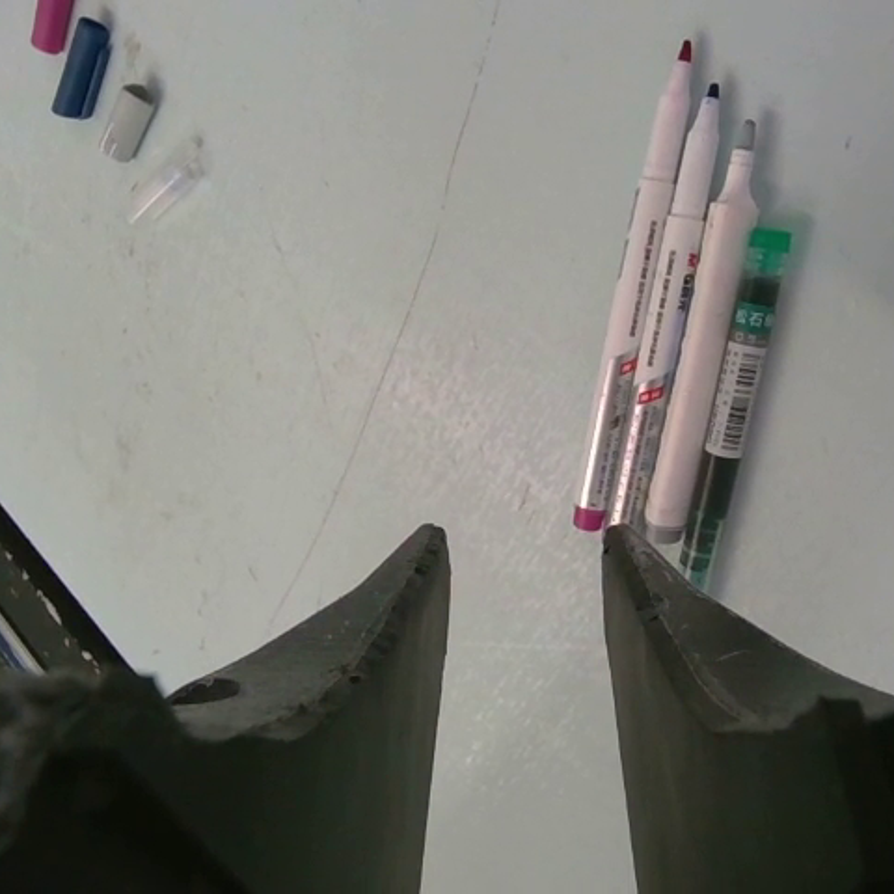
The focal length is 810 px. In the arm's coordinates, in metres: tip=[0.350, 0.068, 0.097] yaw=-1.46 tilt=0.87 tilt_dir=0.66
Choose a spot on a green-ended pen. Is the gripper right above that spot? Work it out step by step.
Green-ended pen: pixel (768, 241)
Where the gripper would land: (681, 470)
Offset right in the image ≈ 0.020 m
Offset up in the image ≈ 0.059 m
Image right, in the arm's axes = (cos(yaw), sin(yaw)) = (cos(-1.46), sin(-1.46)) = (0.111, -0.994)
Image up, in the arm's axes = (-sin(yaw), cos(yaw)) = (0.994, 0.111)
Move = offset right × image right + offset up × image up = 0.020 × (0.111, -0.994) + 0.059 × (0.994, 0.111) = (0.061, -0.013) m
Goal = tip + move = (0.350, 0.068) + (0.061, -0.013) = (0.411, 0.055) m
Distance to move = √(0.061² + (-0.013)²) = 0.062 m
Lined up (within 0.02 m)? 0.062 ≥ 0.02, so no
